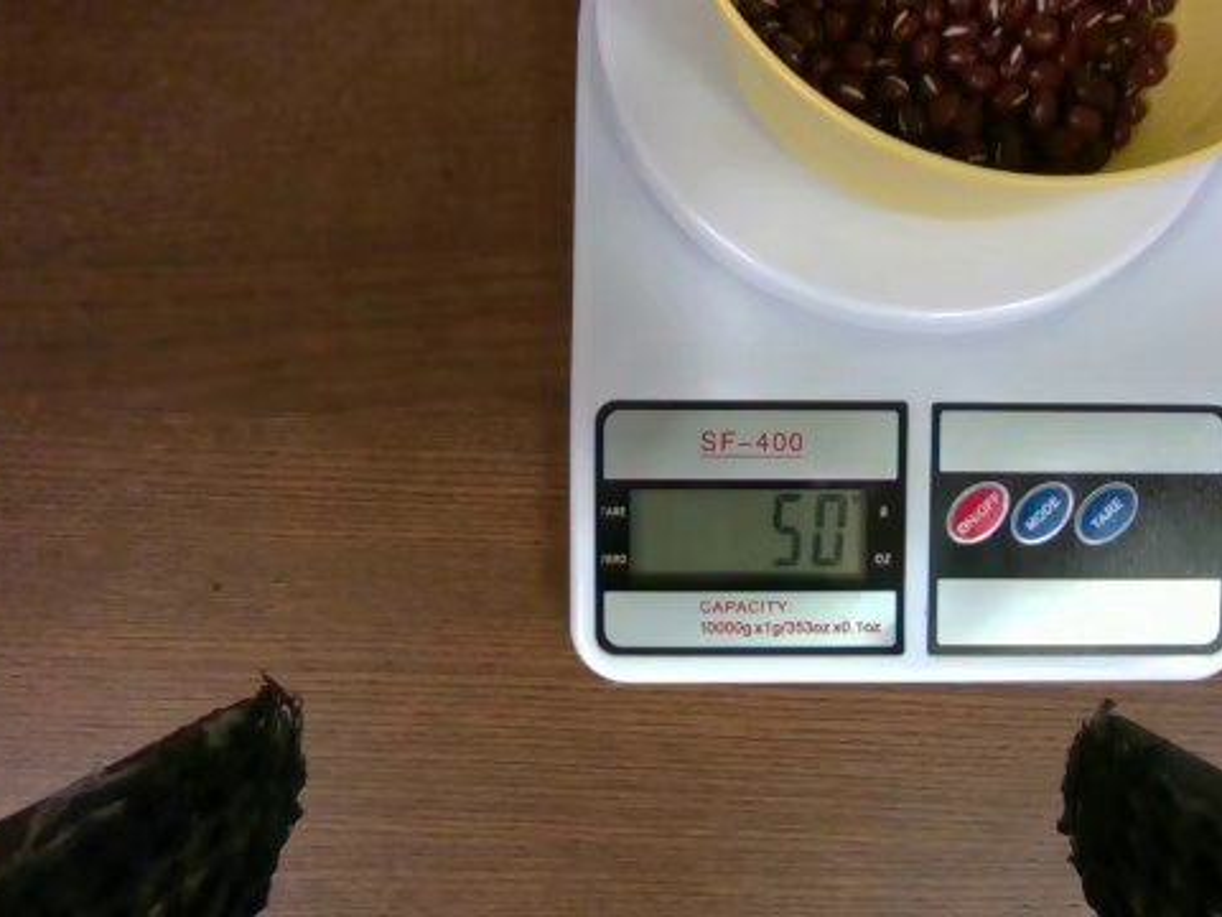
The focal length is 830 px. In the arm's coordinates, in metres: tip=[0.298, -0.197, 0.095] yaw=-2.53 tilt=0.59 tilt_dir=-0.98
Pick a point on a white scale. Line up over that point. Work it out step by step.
White scale: at (902, 345)
Where the gripper would land: (686, 666)
Offset right in the picture ~ 0.047 m
Offset up in the picture ~ 0.071 m
Picture right, in the arm's axes = (cos(yaw), sin(yaw)) = (cos(-2.53), sin(-2.53)) = (-0.819, -0.574)
Picture up, in the arm's axes = (-sin(yaw), cos(yaw)) = (0.574, -0.819)
Move = offset right * picture right + offset up * picture up = 0.047 * (-0.819, -0.574) + 0.071 * (0.574, -0.819) = (0.002, -0.085) m
Goal = tip + move = (0.298, -0.197) + (0.002, -0.085) = (0.300, -0.282) m
Length of the move = sqrt(0.002**2 + (-0.085)**2) = 0.085 m
Already lined up (within 0.02 m)? 0.085 >= 0.02, so no
